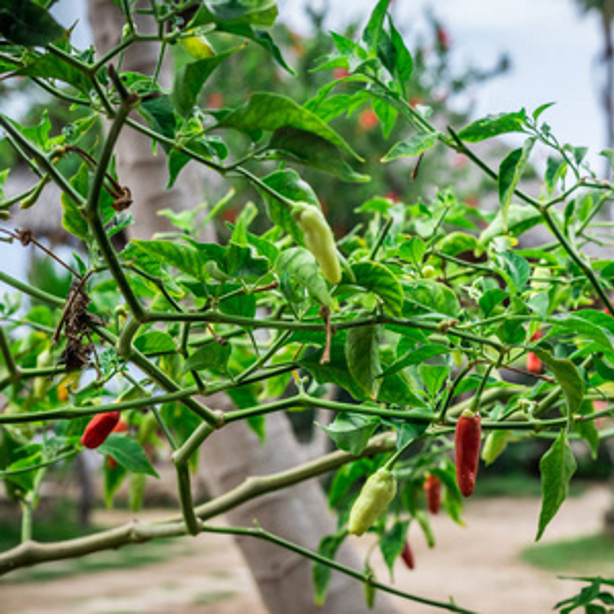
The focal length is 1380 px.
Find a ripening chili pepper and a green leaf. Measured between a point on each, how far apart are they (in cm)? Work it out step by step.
Ripening chili pepper: at (467, 451), depth ≈ 68.9 cm
Green leaf: at (281, 117), depth ≈ 64.8 cm
Offset in the image plane ≈ 18.3 cm
Depth offset = 68.9 - 64.8 = 4.1 cm
Distance = √(offset in the image plane² + depth offset²) = √(18.3² + 4.1²) = 18.8 cm
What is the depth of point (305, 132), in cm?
65.2
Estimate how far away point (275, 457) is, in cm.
90.7
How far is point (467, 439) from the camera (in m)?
0.69
